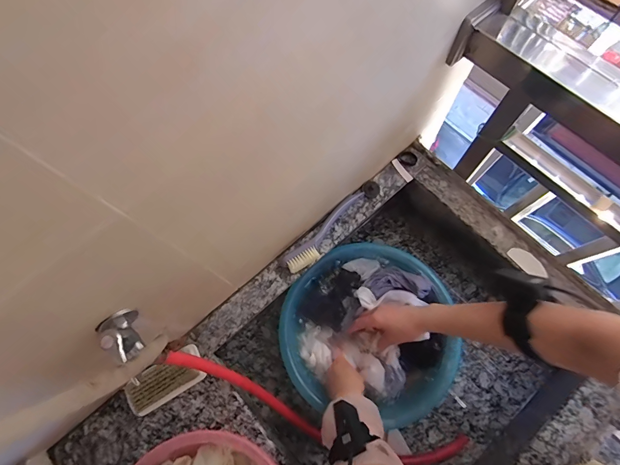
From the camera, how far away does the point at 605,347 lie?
0.378 metres

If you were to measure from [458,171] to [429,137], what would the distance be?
11.0cm

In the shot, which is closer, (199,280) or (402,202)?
(199,280)

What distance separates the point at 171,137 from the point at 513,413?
0.864m

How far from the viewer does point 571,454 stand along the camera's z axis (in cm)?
55.7

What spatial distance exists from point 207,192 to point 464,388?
0.677 meters

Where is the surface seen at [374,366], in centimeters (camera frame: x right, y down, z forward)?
(12.7, 26.4, 67.5)

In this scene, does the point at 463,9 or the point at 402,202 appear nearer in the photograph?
the point at 463,9

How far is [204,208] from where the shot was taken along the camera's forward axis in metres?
0.634

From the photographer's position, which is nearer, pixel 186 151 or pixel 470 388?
pixel 186 151

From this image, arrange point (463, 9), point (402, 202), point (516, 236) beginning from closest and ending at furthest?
point (463, 9)
point (516, 236)
point (402, 202)

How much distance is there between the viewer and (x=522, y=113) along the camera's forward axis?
52.6 centimetres

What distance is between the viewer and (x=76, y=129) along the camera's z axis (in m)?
0.441

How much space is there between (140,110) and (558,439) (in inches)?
33.42

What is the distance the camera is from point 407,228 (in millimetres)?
871

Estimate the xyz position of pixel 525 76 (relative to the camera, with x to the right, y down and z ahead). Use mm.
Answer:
(299, -217, 476)

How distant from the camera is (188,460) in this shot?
53.4cm

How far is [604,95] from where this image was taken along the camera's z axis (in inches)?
17.34

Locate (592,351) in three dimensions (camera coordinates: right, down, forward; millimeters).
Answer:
(314, 133, 381)

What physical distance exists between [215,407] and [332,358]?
0.234m

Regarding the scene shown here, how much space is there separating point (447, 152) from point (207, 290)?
0.568 meters

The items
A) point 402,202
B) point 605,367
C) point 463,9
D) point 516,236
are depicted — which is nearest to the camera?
point 605,367

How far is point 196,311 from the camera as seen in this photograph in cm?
63.7
